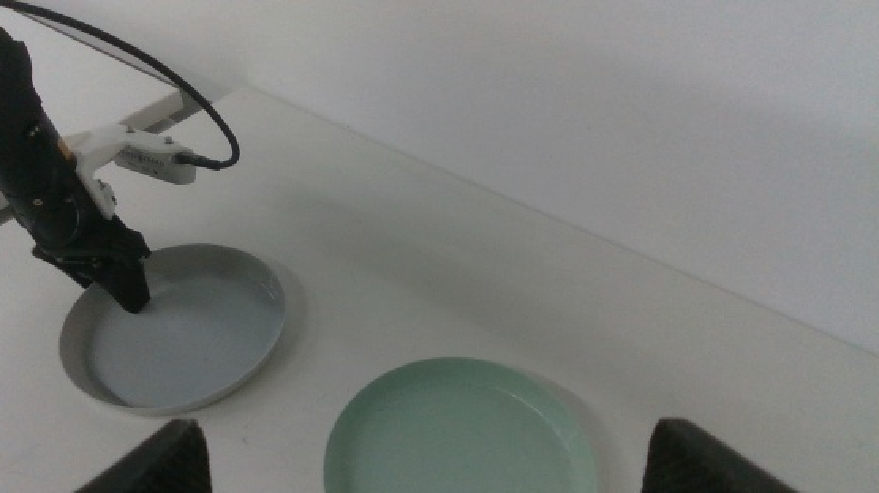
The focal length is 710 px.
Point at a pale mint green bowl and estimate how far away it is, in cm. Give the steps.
Position in the image: (460, 466)
Endpoints: (324, 462), (593, 462)
Apparent size = 593 − 324 = 269 px
Actual size ≈ 18.9 cm
Depth = focal length × actual size / apparent size = 710 × 18.9 / 269 = 49.9 cm
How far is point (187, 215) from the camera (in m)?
0.716
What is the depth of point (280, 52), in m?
0.842
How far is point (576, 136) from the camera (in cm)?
63.8
